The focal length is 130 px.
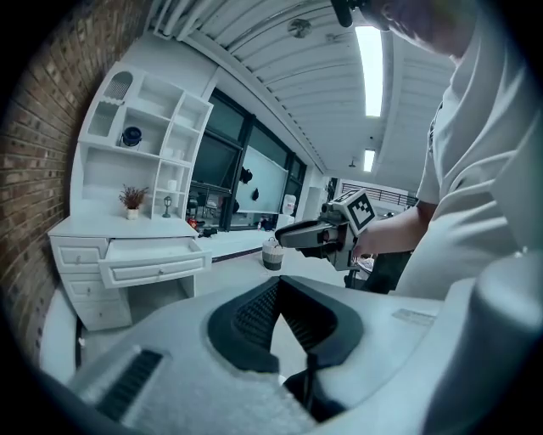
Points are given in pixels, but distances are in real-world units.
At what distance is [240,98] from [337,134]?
7.006 ft

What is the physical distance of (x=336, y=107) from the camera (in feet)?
5.432

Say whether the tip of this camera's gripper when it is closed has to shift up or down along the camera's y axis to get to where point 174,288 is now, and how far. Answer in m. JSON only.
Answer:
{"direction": "down", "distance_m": 0.718}

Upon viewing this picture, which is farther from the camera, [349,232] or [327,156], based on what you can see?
[327,156]

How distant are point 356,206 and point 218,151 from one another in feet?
7.235

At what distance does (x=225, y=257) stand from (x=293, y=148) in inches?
124.13

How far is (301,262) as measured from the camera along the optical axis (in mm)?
2522

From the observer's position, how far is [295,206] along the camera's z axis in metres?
4.223

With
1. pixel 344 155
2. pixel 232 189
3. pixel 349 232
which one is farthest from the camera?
pixel 344 155

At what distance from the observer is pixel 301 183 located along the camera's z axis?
4.180 meters

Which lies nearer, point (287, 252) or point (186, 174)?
point (186, 174)

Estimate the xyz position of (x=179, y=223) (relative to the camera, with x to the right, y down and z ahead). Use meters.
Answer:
(-0.807, 0.062, 0.954)

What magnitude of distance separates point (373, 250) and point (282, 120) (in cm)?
273.7

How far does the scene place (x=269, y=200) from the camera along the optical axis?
3.154m

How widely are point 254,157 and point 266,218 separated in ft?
5.178

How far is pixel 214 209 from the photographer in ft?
7.067

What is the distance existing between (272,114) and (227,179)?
4.801 feet

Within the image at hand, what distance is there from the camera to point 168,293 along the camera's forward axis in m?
0.952

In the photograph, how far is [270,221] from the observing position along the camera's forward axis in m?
3.322

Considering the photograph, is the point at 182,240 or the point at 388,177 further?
the point at 388,177

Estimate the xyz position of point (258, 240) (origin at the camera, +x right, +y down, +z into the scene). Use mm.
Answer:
(-310, 491, 2560)

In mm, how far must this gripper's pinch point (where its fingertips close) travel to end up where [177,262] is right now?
713

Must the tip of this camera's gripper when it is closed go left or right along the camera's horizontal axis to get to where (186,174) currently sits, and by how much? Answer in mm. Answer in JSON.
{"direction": "left", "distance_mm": 832}

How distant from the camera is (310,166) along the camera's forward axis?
418.2 centimetres

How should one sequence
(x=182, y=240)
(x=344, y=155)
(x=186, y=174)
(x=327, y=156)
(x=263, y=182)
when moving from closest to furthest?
1. (x=182, y=240)
2. (x=186, y=174)
3. (x=263, y=182)
4. (x=344, y=155)
5. (x=327, y=156)

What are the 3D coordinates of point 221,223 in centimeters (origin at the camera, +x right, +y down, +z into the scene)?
(-97.3, 14.8, 226.6)

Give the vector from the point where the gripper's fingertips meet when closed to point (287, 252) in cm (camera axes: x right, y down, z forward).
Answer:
(30.3, 79.5, 275.4)
